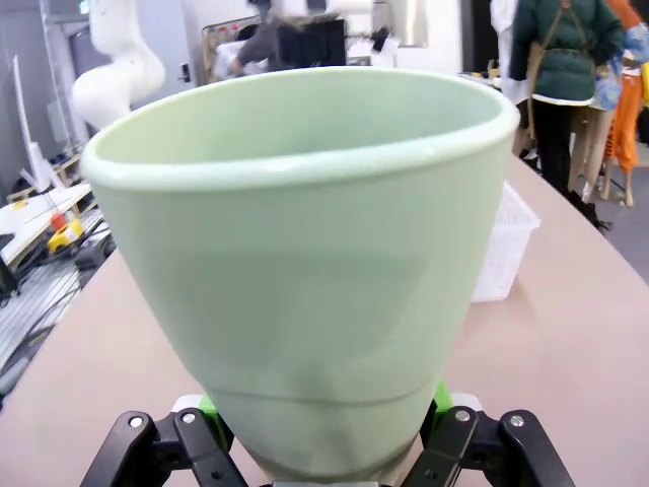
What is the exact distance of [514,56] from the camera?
59.92 inches

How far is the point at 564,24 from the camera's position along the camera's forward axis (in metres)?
1.175

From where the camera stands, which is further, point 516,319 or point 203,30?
point 203,30

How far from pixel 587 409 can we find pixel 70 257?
0.970 meters

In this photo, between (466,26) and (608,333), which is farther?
(466,26)

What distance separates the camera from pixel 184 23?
123.77 inches

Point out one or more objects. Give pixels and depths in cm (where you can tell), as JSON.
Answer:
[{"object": "mint cup", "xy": [314, 255]}, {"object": "basket", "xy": [502, 245], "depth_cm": 23.9}]

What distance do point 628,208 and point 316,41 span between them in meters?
2.783

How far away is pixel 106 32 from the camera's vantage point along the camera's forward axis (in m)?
0.581

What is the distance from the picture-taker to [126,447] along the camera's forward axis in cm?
7.7

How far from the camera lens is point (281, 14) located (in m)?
0.348

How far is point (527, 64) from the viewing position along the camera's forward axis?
58.89 inches

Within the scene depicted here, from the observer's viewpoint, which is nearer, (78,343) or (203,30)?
(78,343)

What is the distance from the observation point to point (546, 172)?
5.554ft

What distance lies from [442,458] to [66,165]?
10.792 ft

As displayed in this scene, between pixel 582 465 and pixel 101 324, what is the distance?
0.406 metres

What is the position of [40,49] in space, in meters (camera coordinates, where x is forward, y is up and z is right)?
(2.267, 1.913, -2.643)

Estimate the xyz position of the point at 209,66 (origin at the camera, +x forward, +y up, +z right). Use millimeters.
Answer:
(3424, 2001, -1221)
